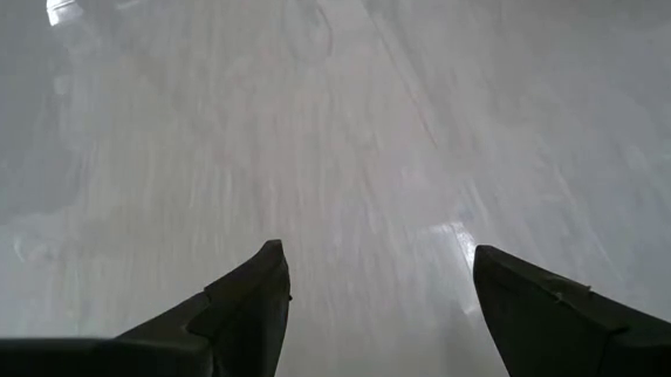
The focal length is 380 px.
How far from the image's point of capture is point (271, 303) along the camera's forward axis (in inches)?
3.35

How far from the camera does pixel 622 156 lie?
14.9cm

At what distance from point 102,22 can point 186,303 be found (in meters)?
0.252

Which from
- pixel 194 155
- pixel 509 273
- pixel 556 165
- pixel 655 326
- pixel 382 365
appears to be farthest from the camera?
pixel 194 155

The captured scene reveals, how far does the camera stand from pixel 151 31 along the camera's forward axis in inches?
9.34

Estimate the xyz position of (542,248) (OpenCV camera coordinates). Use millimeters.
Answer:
(78, 23, 139)

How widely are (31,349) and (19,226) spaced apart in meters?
0.193

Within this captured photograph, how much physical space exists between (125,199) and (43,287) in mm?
49

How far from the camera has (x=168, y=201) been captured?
17.8cm

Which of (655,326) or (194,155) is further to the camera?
(194,155)

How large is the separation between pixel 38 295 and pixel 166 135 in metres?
0.090

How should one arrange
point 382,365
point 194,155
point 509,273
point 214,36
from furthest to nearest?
point 214,36 > point 194,155 > point 382,365 > point 509,273

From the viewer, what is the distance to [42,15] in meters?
0.263

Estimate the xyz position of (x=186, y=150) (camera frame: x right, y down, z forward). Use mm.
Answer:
(-73, -19, 190)

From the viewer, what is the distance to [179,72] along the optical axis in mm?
217

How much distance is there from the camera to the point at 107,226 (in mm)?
177

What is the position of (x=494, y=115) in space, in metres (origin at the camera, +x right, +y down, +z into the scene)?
(0.072, -0.033, 0.169)

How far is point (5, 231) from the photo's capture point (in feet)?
0.607

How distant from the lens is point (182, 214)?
17.3 cm

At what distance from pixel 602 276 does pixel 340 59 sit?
0.153m

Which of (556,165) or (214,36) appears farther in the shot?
(214,36)

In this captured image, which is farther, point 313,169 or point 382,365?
point 313,169

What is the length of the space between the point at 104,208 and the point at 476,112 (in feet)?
0.588
